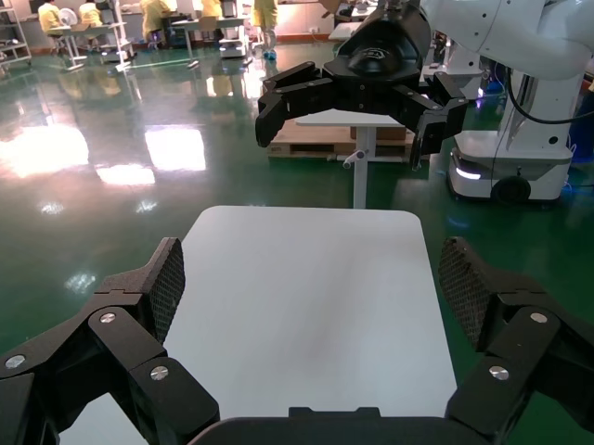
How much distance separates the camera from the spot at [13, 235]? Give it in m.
1.964 meters

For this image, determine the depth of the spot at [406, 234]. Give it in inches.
36.2 inches

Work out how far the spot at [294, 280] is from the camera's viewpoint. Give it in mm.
788 millimeters

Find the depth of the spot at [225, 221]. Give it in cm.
94.1 centimeters

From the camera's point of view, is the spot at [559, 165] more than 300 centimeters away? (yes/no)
no

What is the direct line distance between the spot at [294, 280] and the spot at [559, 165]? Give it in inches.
60.9 inches

